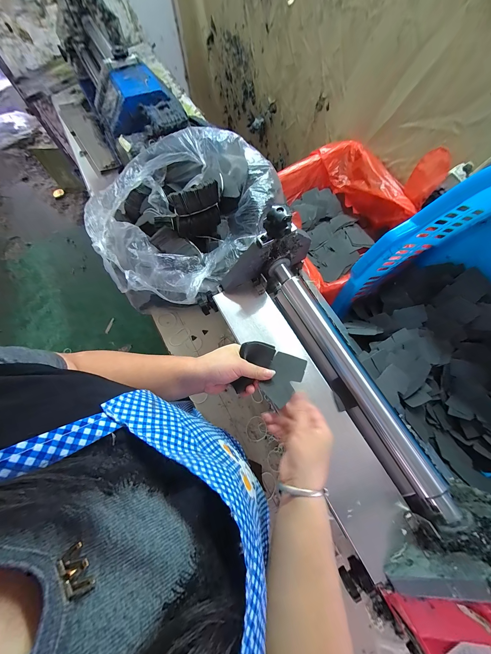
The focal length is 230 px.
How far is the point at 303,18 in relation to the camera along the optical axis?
1.954ft

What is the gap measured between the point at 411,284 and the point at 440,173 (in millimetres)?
222

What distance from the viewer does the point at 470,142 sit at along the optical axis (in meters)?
0.45

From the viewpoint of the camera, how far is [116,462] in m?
0.17

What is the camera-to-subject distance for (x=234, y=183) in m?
0.57

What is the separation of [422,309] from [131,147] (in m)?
0.80

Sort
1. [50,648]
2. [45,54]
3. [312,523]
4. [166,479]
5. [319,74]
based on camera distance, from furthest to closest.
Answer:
1. [45,54]
2. [319,74]
3. [312,523]
4. [166,479]
5. [50,648]

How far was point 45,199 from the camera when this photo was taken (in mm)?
1526

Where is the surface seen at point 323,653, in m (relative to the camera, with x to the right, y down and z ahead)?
(0.068, 0.289, 0.200)

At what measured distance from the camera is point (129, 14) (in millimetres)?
867

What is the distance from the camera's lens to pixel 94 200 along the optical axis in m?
0.54

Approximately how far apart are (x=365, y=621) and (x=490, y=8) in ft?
3.38

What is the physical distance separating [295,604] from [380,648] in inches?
16.59

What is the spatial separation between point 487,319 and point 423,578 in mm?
442

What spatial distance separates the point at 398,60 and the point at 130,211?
0.68 meters

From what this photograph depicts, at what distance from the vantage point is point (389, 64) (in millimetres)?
499

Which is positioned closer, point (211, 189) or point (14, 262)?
point (211, 189)

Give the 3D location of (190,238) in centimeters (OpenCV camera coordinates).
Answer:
(-12.9, -20.3, 54.3)

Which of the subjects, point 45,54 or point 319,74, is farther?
point 45,54

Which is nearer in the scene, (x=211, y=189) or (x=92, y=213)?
(x=211, y=189)

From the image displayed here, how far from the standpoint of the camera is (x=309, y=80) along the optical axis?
66.8 centimetres

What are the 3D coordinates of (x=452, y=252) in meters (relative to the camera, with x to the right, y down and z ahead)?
(0.436, -0.156, 0.507)

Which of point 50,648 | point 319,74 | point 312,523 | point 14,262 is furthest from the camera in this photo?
point 14,262
